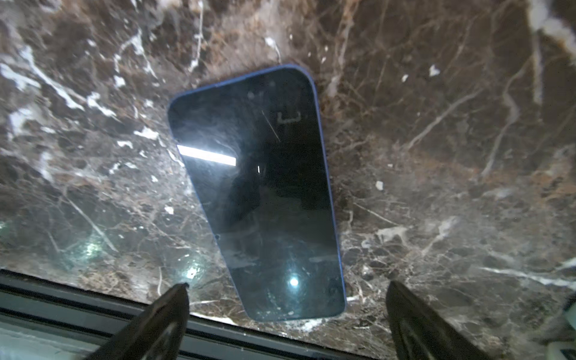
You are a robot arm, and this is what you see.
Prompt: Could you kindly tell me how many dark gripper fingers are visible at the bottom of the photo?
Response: Two gripper fingers

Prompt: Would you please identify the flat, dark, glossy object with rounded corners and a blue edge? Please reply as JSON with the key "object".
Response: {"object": "phone"}

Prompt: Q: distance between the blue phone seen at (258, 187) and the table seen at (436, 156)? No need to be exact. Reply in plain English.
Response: In the real scene, the blue phone seen at (258, 187) and the table seen at (436, 156) are separated by 0.09 metres, point to point.

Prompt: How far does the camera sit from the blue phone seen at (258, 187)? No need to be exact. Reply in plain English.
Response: The z-distance from the camera to the blue phone seen at (258, 187) is 0.11 metres.

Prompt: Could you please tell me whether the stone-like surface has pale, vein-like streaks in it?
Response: Yes, the surface has pale streaks running through it.

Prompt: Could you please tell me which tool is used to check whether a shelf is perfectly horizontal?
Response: A spirit level

